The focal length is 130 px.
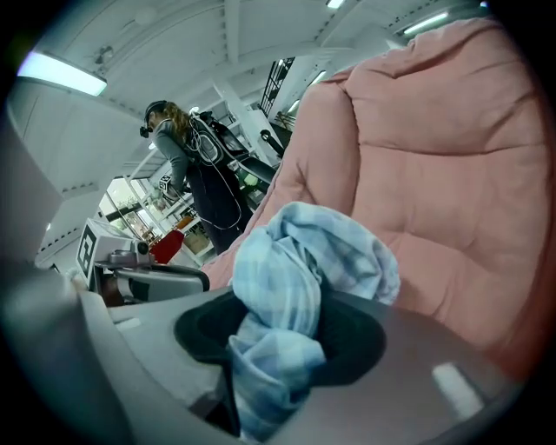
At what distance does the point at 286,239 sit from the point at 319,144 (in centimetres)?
26.5

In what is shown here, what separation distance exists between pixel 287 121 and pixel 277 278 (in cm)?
623.7

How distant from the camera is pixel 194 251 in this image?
6.430ft

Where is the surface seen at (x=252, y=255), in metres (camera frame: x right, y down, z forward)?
(-0.015, 0.019, 0.074)

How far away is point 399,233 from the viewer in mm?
179

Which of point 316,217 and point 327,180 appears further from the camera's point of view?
point 327,180

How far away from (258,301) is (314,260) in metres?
0.042

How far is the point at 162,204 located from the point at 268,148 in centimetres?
204.1

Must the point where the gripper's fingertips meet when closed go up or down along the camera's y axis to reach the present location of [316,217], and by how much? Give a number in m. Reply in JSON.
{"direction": "up", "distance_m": 0.056}

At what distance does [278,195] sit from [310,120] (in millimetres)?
200

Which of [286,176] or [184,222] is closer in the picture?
[286,176]

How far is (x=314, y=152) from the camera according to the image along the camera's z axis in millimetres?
262

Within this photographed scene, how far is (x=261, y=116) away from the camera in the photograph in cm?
349.1

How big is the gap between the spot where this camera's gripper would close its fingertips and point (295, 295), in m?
0.047

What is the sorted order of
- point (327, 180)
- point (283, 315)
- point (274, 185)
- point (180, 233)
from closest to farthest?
point (283, 315) → point (327, 180) → point (274, 185) → point (180, 233)

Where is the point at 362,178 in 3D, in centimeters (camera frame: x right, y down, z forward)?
(17.5, -9.1, 23.7)

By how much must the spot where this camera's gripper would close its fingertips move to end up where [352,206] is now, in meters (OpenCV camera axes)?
(0.169, -0.088, 0.157)

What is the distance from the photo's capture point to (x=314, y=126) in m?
0.258

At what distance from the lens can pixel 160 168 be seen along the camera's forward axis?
188.0cm

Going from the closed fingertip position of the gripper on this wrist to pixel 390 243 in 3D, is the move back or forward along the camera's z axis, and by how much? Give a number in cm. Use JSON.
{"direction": "forward", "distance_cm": 8.3}

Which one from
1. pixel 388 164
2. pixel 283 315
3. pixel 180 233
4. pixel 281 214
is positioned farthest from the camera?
pixel 180 233

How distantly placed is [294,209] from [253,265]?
0.043 m

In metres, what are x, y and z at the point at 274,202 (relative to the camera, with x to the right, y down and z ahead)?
(-0.008, -0.048, 0.305)

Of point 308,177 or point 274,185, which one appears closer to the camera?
point 308,177

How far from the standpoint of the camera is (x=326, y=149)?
0.252 m

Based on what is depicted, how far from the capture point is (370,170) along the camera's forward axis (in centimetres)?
22.0

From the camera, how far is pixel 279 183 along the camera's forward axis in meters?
0.309
